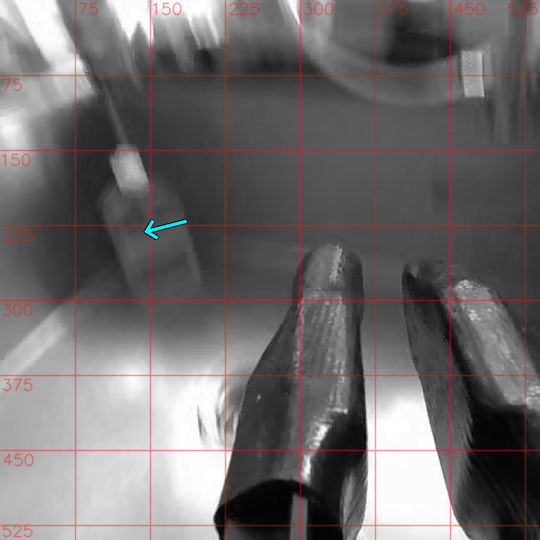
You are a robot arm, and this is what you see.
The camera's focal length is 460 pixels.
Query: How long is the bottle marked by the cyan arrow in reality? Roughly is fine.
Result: 20 cm
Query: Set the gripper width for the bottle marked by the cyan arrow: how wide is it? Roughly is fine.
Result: 8 cm
